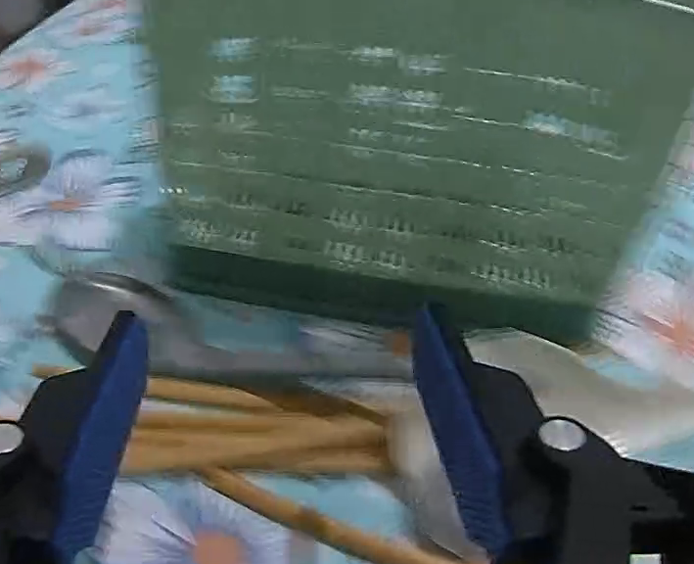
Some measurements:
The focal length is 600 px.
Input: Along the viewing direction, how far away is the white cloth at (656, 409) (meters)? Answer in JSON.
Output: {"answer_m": 0.197}
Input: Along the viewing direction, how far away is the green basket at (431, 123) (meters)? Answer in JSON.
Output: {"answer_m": 0.173}
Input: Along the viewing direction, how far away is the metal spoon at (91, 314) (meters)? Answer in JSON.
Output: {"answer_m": 0.214}
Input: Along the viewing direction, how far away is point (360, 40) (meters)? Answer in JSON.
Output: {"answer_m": 0.156}
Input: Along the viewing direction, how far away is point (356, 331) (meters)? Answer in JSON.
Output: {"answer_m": 0.225}
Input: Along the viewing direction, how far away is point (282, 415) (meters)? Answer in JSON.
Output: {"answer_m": 0.190}
